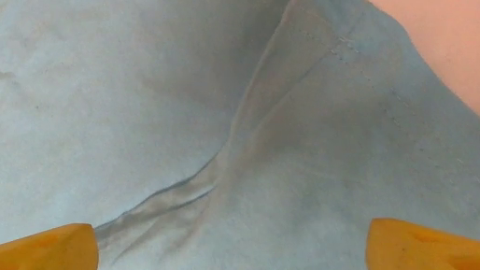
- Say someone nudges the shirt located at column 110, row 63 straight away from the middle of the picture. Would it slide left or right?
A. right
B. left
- B
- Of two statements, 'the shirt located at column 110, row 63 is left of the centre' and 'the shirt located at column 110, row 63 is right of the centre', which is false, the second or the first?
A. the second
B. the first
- A
